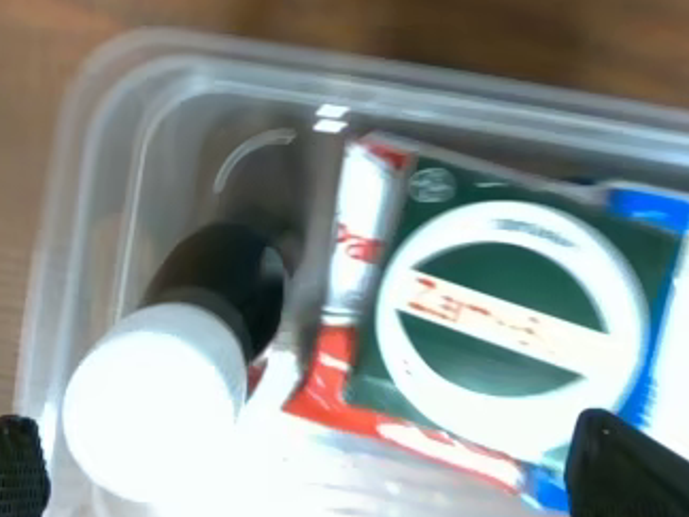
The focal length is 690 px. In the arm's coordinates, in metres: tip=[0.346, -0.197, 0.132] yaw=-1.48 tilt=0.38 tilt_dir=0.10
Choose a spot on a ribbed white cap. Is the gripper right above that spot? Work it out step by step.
Ribbed white cap: at (158, 384)
Going straight down, the gripper lands at: (283, 275)
Offset right in the image ~ -0.021 m
Offset up in the image ~ 0.001 m
Image right, in the arm's axes = (cos(yaw), sin(yaw)) = (cos(-1.48), sin(-1.48)) = (0.091, -0.996)
Image up, in the arm's axes = (-sin(yaw), cos(yaw)) = (0.996, 0.091)
Move = offset right * image right + offset up * image up = -0.021 * (0.091, -0.996) + 0.001 * (0.996, 0.091) = (-0.001, 0.021) m
Goal = tip + move = (0.346, -0.197) + (-0.001, 0.021) = (0.345, -0.176) m
Length of the move = sqrt((-0.001)**2 + 0.021**2) = 0.021 m
Lined up (within 0.02 m)? 0.021 >= 0.02, so no
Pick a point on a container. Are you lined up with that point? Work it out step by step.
Container: at (337, 513)
Going straight down, the gripper lands at: (283, 275)
Offset right in the image ~ 0.020 m
Offset up in the image ~ -0.083 m
Image right, in the arm's axes = (cos(yaw), sin(yaw)) = (cos(-1.48), sin(-1.48)) = (0.091, -0.996)
Image up, in the arm's axes = (-sin(yaw), cos(yaw)) = (0.996, 0.091)
Move = offset right * image right + offset up * image up = 0.020 * (0.091, -0.996) + (-0.083) * (0.996, 0.091) = (-0.081, -0.027) m
Goal = tip + move = (0.346, -0.197) + (-0.081, -0.027) = (0.265, -0.224) m
Length of the move = sqrt((-0.081)**2 + (-0.027)**2) = 0.085 m
Lined up (within 0.02 m)? 0.085 >= 0.02, so no
